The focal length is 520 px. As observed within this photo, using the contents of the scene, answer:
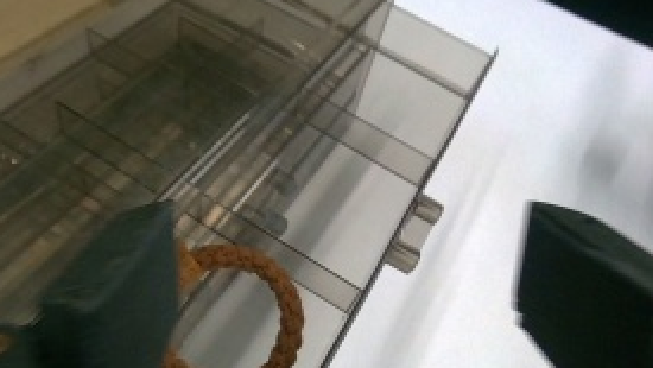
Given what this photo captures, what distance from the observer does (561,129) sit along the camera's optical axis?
388 mm

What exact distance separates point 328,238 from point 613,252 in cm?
21.3

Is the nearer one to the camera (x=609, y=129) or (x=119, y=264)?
(x=119, y=264)

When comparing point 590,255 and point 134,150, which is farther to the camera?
point 134,150

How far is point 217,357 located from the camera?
233 mm

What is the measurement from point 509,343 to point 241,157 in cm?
17.6

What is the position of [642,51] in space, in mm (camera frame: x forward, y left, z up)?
(479, -284, 120)

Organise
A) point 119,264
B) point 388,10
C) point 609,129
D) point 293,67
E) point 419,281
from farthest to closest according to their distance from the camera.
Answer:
1. point 609,129
2. point 419,281
3. point 388,10
4. point 293,67
5. point 119,264

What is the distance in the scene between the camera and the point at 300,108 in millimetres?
220

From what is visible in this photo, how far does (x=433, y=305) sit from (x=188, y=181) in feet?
0.53

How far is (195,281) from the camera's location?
172 mm

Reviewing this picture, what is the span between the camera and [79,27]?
0.26 m

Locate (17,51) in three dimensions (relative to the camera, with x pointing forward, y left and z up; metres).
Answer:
(0.233, 0.143, 0.061)

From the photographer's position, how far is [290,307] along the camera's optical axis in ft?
0.55

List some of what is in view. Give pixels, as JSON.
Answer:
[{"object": "braided brown ring", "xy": [245, 328]}, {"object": "box", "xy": [157, 119]}]

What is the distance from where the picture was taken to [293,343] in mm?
160

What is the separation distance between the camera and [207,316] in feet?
0.80

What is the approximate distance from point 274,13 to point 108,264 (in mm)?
218
